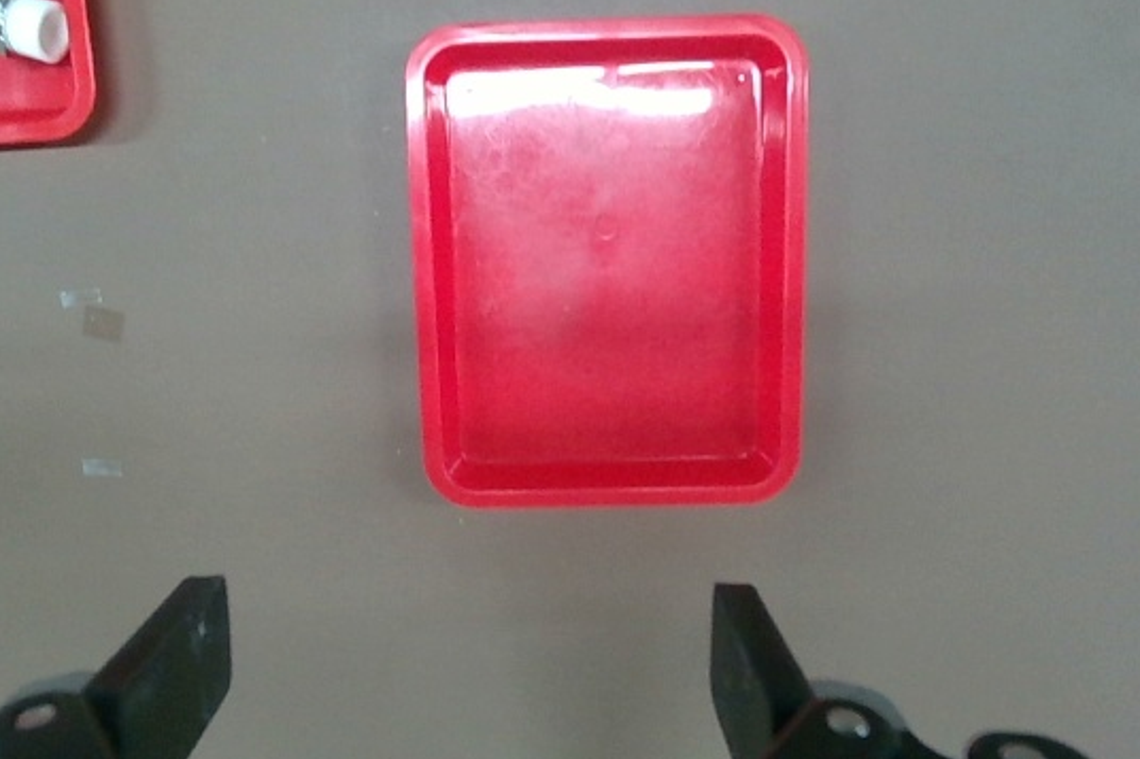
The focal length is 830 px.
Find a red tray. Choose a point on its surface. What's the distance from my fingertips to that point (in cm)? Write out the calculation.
Where the fingertips would meet: at (478, 600), depth: about 16.4 cm
Red tray: at (609, 169), depth: about 57.4 cm
Forward = object depth - fingertip depth = 57.4 - 16.4 = 41.0 cm
Right of the fingertips: about 6.4 cm
Down from the fingertips: about -15.2 cm
Total distance = sqrt(forward^2 + right^2 + down^2) = sqrt(41.0^2 + 6.4^2 + (-15.2)^2) = 44.2 cm
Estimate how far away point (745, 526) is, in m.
0.611
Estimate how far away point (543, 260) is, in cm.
58.6
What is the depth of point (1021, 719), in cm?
62.7
